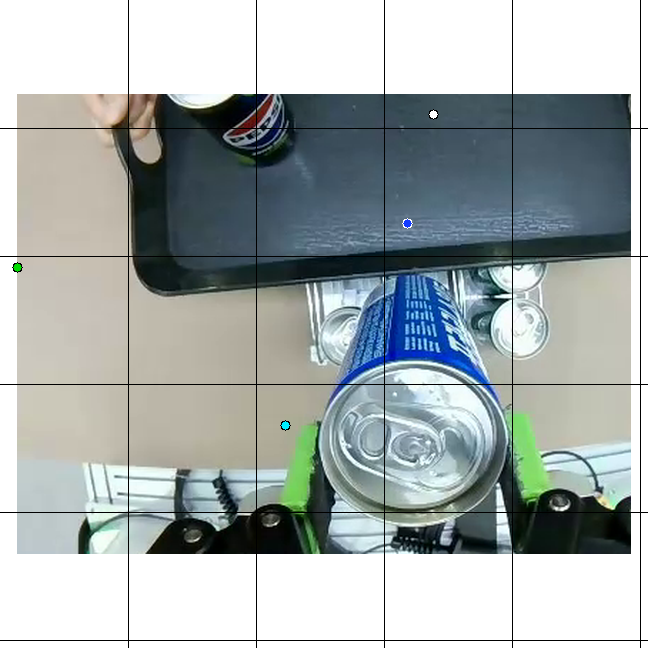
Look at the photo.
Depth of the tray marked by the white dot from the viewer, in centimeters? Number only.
33.9
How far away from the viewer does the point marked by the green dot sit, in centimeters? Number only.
61.9
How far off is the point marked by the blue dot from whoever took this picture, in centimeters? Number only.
34.6
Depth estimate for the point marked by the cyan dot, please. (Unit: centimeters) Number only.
58.4
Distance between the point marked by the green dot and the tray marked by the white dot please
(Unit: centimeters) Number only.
57.4
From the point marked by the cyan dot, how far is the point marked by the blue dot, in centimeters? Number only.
31.9
